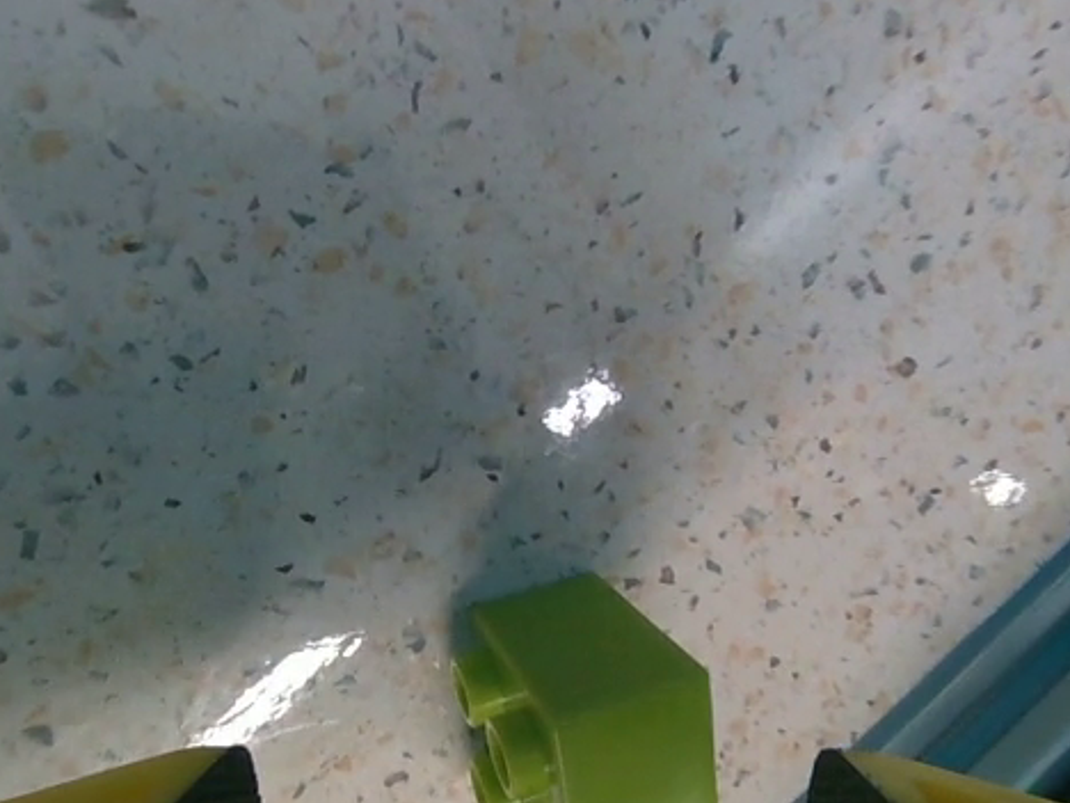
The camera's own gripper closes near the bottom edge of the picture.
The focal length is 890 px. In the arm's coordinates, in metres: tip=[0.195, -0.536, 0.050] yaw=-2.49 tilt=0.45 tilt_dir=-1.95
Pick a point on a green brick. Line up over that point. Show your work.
Green brick: pixel (591, 756)
Going straight down, the gripper lands at: (502, 748)
Error right in the picture ≈ 0.008 m
Error up in the picture ≈ 0.002 m
Picture right, in the arm's axes = (cos(yaw), sin(yaw)) = (cos(-2.49), sin(-2.49)) = (-0.795, -0.606)
Picture up, in the arm's axes = (-sin(yaw), cos(yaw)) = (0.606, -0.795)
Move = error right × picture right + error up × picture up = 0.008 × (-0.795, -0.606) + 0.002 × (0.606, -0.795) = (-0.005, -0.006) m
Goal = tip + move = (0.195, -0.536) + (-0.005, -0.006) = (0.190, -0.542) m
Length of the move = √((-0.005)² + (-0.006)²) = 0.008 m
Already lined up (within 0.02 m)? 0.008 < 0.02, so yes
